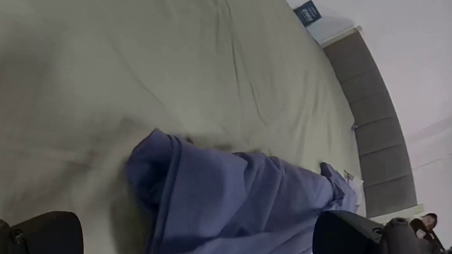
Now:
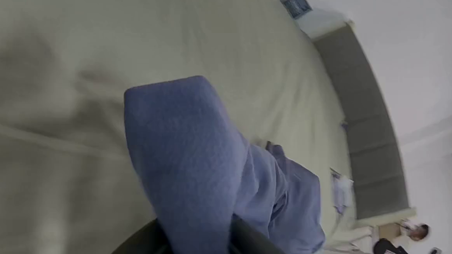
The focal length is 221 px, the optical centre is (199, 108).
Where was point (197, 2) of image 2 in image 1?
[235, 17]
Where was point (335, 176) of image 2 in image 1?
[349, 178]
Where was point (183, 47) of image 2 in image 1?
[233, 65]
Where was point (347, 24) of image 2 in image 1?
[356, 30]
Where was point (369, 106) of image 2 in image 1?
[377, 111]
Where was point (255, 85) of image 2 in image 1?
[288, 99]
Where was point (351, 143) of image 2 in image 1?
[361, 147]
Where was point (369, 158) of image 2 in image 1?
[378, 161]
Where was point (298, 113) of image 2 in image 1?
[319, 122]
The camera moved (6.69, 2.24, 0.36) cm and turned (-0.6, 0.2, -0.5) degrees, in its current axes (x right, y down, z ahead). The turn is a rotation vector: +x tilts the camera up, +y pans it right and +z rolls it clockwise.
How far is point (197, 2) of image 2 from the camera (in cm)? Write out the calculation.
In image 1: (235, 17)
Lens distortion: too large to triangulate
Depth by eye ≈ 35.9 cm
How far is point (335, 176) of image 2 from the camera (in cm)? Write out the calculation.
In image 1: (349, 178)
Lens distortion: too large to triangulate
Depth by eye ≈ 67.4 cm
